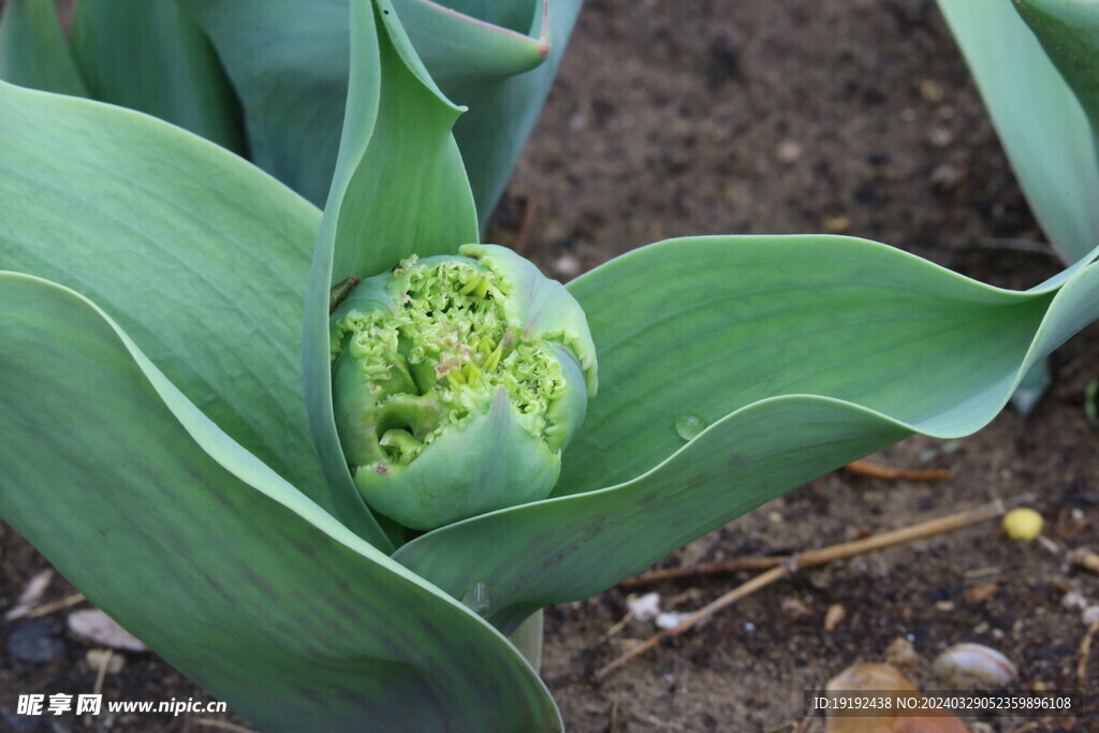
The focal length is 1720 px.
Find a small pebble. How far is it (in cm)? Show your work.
Position in the image: (973, 668)
Edge pixels: (932, 664), (1017, 673)
Span in the image = √((1017 - 932)² + (673 - 664)²) = 85 px
Physical span ≈ 1.5 cm
Distance = focal length × physical span / span in the image = 1720 × 1.5 / 85 = 30.4 cm
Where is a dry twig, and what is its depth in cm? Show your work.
Position in the image: (812, 560)
Edge pixels: (595, 676), (997, 501)
Span in the image = √((997 - 595)² + (676 - 501)²) = 438 px
Physical span ≈ 8.2 cm
Distance = focal length × physical span / span in the image = 1720 × 8.2 / 438 = 32.2 cm
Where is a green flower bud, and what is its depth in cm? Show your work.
Position in the image: (458, 384)
Edge pixels: (391, 516), (522, 260)
Span in the image = √((522 - 391)² + (516 - 260)²) = 288 px
Physical span ≈ 3.8 cm
Distance = focal length × physical span / span in the image = 1720 × 3.8 / 288 = 22.7 cm
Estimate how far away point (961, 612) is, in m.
0.31
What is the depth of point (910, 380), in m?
0.23
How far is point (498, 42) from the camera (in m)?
0.26
